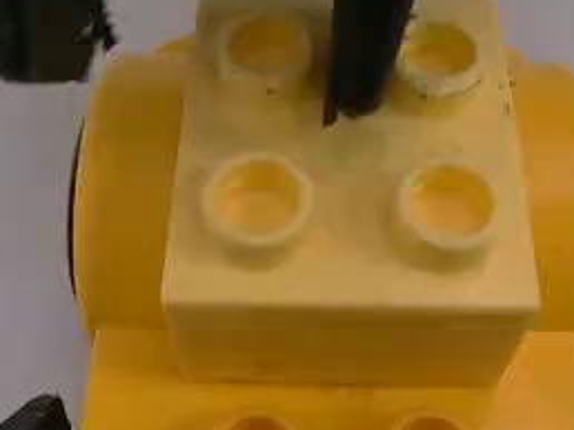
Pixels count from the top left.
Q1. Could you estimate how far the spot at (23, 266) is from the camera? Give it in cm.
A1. The camera is 12 centimeters from the spot at (23, 266).

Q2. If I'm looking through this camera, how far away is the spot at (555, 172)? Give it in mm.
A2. It's roughly 88 millimeters from the lens.

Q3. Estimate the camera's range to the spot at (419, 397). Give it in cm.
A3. The depth is 9 centimeters.

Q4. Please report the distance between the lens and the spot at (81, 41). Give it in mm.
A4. Around 72 millimeters.

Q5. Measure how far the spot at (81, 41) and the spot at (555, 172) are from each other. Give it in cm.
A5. ~5 centimeters

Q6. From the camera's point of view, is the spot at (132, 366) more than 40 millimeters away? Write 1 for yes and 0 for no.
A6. 1

